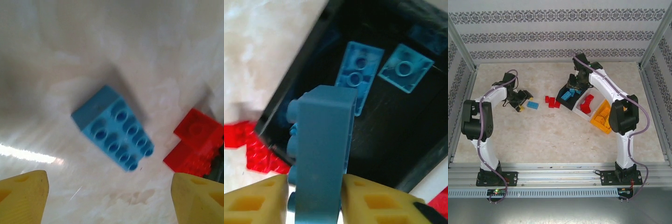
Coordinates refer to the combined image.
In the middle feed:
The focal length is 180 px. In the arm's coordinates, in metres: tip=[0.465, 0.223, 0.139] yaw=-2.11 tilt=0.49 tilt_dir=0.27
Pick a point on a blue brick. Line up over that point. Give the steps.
Blue brick: at (322, 140)
Where the gripper would land: (314, 183)
Error right in the picture: about 0.009 m
Error up in the picture: about 0.028 m
Picture right, in the arm's axes = (cos(yaw), sin(yaw)) = (cos(-2.11), sin(-2.11)) = (-0.513, -0.858)
Picture up, in the arm's axes = (-sin(yaw), cos(yaw)) = (0.858, -0.513)
Move = error right * picture right + error up * picture up = 0.009 * (-0.513, -0.858) + 0.028 * (0.858, -0.513) = (0.019, -0.022) m
Goal = tip + move = (0.465, 0.223) + (0.019, -0.022) = (0.484, 0.201) m
Length of the move = sqrt(0.019^2 + (-0.022)^2) = 0.029 m
Lined up to begin with (within 0.02 m)? 0.029 >= 0.02, so no
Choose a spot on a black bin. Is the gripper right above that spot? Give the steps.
Black bin: at (406, 140)
Where the gripper would land: (314, 183)
Error right in the picture: about 0.054 m
Error up in the picture: about 0.000 m
Picture right, in the arm's axes = (cos(yaw), sin(yaw)) = (cos(-2.11), sin(-2.11)) = (-0.513, -0.858)
Picture up, in the arm's axes = (-sin(yaw), cos(yaw)) = (0.858, -0.513)
Move = error right * picture right + error up * picture up = 0.054 * (-0.513, -0.858) + 0.000 * (0.858, -0.513) = (-0.028, -0.046) m
Goal = tip + move = (0.465, 0.223) + (-0.028, -0.046) = (0.437, 0.177) m
Length of the move = sqrt((-0.028)^2 + (-0.046)^2) = 0.054 m
Lined up (within 0.02 m)? 0.054 >= 0.02, so no
